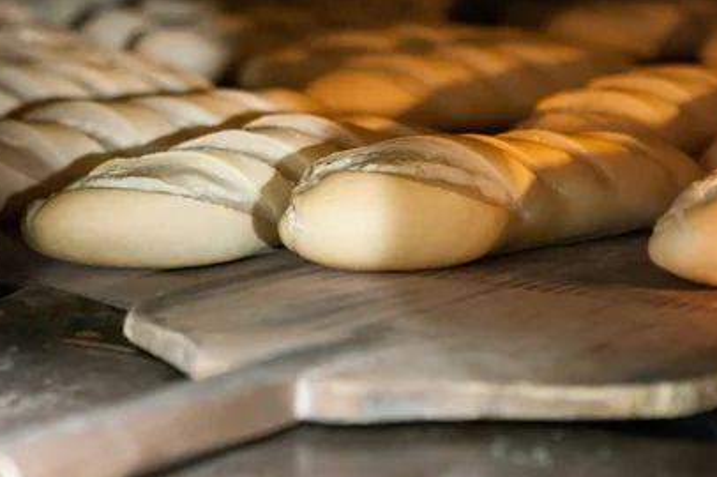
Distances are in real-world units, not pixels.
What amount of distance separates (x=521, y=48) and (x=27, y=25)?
131 cm

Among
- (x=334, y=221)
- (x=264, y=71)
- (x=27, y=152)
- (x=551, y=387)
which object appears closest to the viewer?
(x=551, y=387)

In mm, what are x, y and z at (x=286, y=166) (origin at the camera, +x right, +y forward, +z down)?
(-114, 2050, -114)

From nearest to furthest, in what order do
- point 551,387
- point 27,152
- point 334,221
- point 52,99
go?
point 551,387
point 334,221
point 27,152
point 52,99

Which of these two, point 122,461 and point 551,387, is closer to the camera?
point 122,461

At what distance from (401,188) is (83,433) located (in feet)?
2.49

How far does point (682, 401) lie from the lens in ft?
4.37

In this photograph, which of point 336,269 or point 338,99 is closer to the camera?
point 336,269

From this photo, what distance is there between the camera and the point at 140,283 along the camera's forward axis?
1837mm

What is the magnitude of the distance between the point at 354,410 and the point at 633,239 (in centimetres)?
88

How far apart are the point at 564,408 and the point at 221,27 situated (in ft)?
8.12

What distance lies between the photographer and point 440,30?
11.3 ft

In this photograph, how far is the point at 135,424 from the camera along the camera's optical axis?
1.13 meters

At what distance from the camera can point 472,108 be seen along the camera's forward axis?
2852 mm

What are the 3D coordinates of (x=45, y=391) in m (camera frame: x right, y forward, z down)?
(-0.35, 1.44, 0.17)

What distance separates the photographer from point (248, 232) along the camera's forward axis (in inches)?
74.8

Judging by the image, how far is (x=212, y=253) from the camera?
74.1 inches

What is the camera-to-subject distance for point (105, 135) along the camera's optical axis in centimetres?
236

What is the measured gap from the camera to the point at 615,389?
131 centimetres

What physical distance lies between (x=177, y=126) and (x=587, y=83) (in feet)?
3.38

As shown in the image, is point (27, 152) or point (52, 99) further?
point (52, 99)

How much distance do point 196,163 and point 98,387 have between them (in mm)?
574

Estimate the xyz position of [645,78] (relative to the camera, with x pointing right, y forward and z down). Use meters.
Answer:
(0.61, 2.72, -0.34)
